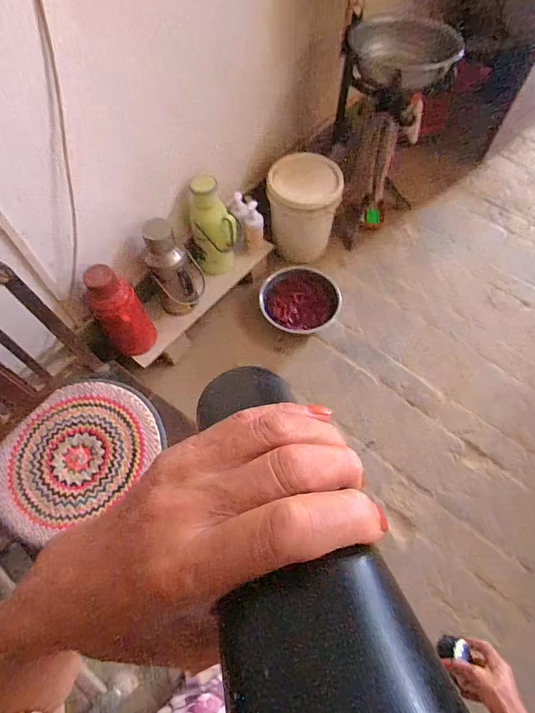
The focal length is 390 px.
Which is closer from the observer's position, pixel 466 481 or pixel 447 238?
pixel 466 481

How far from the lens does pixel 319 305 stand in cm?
163.7

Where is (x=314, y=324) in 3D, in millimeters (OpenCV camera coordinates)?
(201, -136, 1651)

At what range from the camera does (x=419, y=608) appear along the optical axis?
119.2 cm

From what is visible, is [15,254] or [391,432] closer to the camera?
[15,254]

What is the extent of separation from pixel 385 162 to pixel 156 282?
1.038 meters

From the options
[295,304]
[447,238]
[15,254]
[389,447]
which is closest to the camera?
[15,254]

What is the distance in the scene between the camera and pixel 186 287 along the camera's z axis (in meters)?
1.470

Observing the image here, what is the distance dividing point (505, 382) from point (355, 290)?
70.7 centimetres

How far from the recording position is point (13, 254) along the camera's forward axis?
0.999 m

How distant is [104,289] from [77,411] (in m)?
0.465

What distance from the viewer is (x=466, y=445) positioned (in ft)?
4.678

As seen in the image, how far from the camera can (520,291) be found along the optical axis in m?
1.786

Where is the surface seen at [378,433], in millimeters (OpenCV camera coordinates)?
(435, 301, 1506)

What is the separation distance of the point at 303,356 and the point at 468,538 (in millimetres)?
883

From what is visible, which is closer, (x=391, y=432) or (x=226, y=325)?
(x=391, y=432)

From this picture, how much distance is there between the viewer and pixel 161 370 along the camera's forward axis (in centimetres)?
153.7

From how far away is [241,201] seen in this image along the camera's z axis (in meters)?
1.523

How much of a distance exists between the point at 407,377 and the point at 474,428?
30.3cm

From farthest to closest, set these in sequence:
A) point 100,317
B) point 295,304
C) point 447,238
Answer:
1. point 447,238
2. point 295,304
3. point 100,317

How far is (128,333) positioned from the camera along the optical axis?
1402 millimetres

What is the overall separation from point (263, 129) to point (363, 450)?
1.304 m

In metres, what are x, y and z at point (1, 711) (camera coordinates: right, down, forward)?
(-0.162, 0.216, 0.235)
